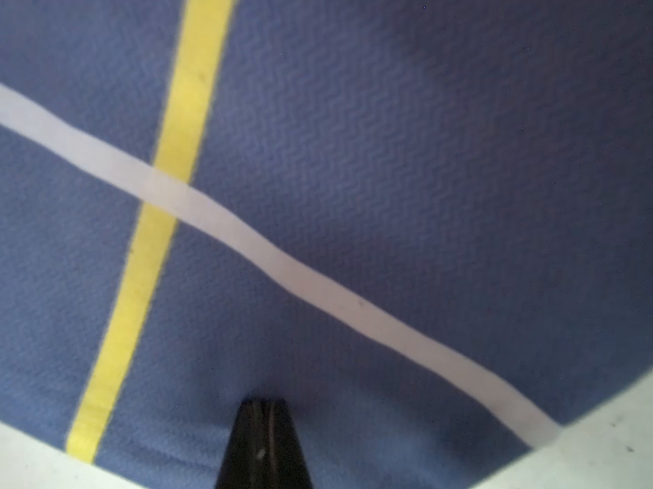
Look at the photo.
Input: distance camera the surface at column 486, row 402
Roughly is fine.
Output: 4 inches.
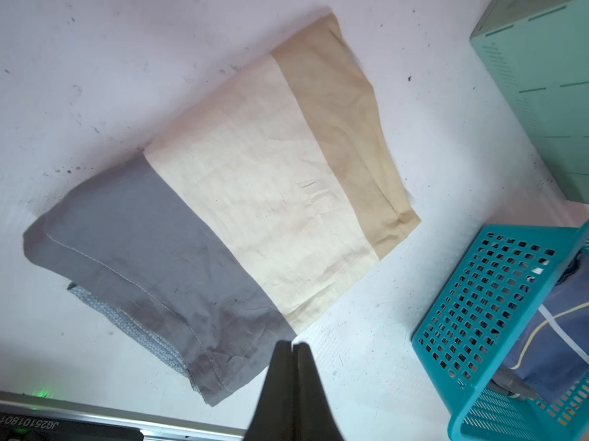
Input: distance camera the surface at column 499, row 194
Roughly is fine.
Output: 13 inches.
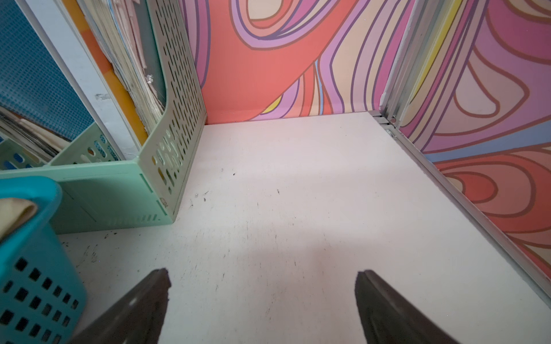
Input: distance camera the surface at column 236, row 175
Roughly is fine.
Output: 11 inches.
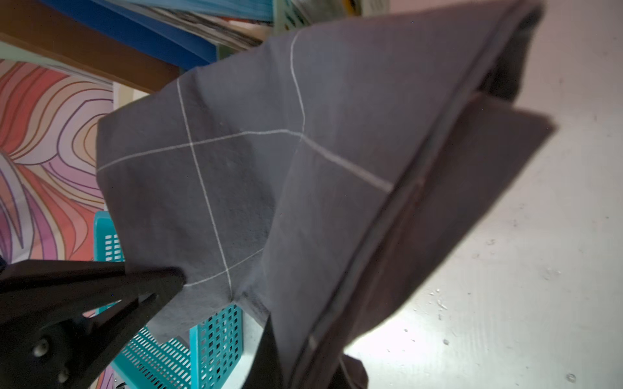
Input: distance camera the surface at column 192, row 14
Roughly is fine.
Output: 7 inches.
